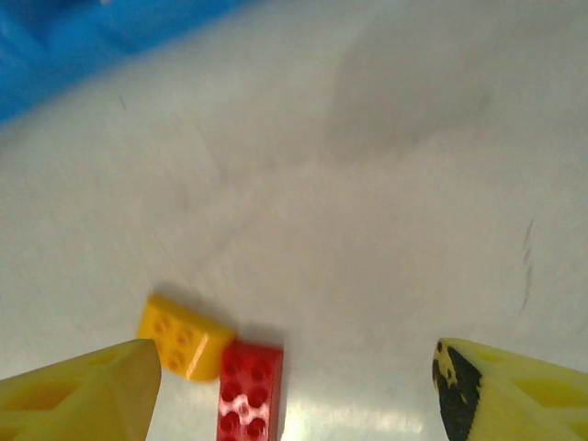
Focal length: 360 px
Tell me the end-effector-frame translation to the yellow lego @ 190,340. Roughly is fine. Move 6 centimetres left, 8 centimetres down and 9 centimetres forward.
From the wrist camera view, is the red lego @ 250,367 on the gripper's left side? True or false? true
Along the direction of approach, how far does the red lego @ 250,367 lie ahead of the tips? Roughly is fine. Around 8 centimetres forward.
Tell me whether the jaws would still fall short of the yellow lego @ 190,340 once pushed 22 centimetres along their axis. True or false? false
